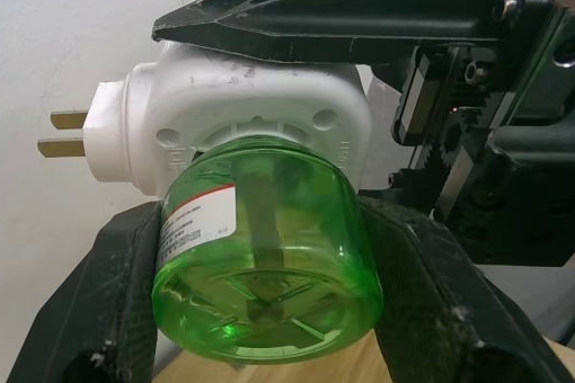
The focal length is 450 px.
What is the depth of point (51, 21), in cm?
15.7
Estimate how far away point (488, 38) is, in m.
0.09
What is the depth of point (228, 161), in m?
0.08
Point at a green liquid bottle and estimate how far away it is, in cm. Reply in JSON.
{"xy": [261, 243], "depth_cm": 6.9}
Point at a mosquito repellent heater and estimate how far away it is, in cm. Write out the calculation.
Position in the image: (246, 114)
Edge pixels: (199, 49), (220, 359)
Apparent span = √((220 - 199)² + (359 - 49)²) = 311 px
True span ≈ 6.3 cm
Depth = focal length · true span / apparent span = 450 · 6.3 / 311 = 9.1 cm
